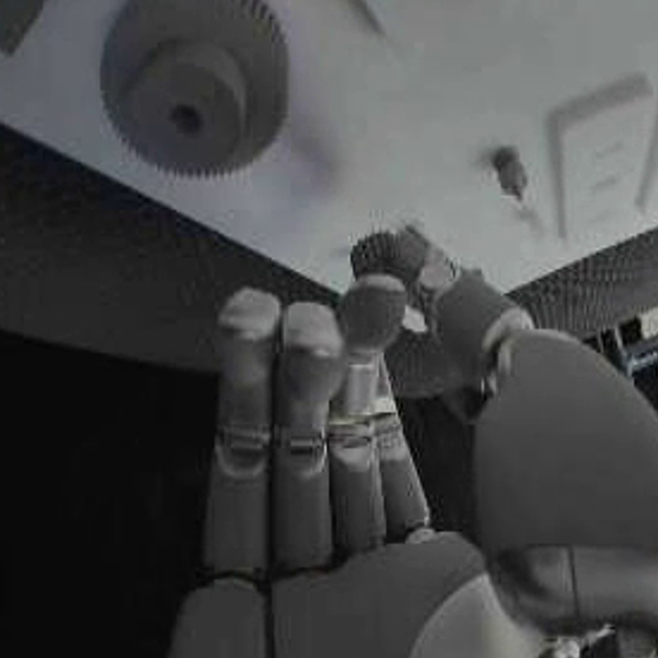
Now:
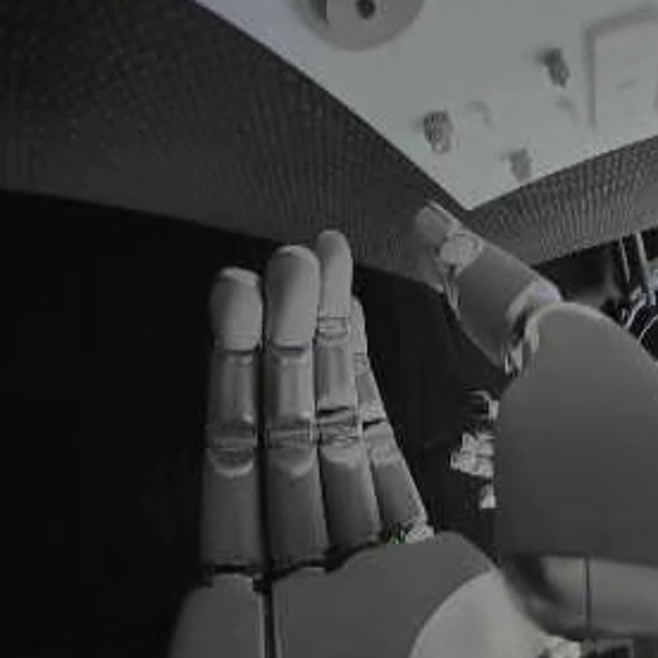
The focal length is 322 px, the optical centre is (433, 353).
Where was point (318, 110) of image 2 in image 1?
[205, 248]
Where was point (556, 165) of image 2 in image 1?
[519, 281]
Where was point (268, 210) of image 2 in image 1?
[184, 345]
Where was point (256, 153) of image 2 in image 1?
[149, 294]
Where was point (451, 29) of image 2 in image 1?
[353, 134]
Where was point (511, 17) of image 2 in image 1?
[438, 109]
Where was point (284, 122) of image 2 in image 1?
[170, 262]
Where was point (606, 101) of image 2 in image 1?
[579, 206]
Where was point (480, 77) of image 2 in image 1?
[406, 194]
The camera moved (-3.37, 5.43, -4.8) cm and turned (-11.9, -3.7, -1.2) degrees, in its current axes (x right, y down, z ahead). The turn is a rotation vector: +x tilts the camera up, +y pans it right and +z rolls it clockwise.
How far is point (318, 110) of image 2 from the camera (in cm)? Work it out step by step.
Match in image 1: (205, 248)
Lens distortion: too large to triangulate
Depth by eye: about 18.6 cm
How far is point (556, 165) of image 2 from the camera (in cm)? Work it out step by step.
Match in image 1: (519, 281)
Lens distortion: too large to triangulate
Depth by eye: about 31.3 cm
